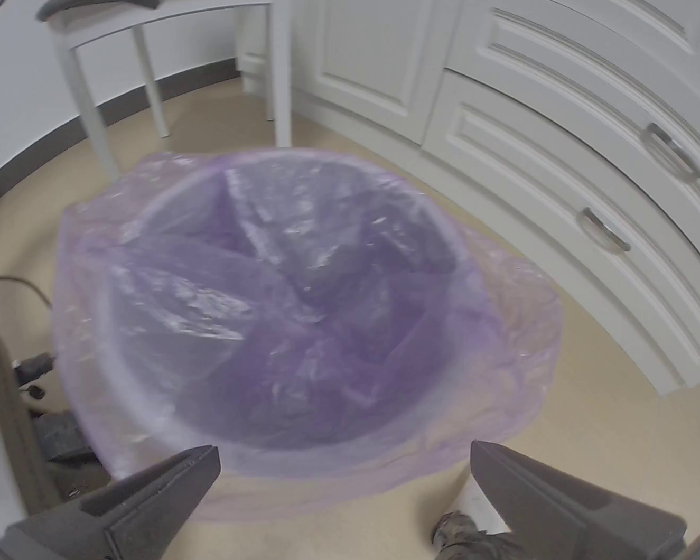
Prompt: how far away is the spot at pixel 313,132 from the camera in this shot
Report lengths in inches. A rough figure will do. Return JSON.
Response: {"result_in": 29}

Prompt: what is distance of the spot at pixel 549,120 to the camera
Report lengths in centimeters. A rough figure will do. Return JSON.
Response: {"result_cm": 37}

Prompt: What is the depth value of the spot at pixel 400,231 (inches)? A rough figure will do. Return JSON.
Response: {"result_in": 9}

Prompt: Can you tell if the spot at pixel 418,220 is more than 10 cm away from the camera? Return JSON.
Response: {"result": true}

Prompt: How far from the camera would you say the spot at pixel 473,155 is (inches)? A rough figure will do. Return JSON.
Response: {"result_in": 20}

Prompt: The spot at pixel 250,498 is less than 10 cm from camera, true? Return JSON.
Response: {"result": false}

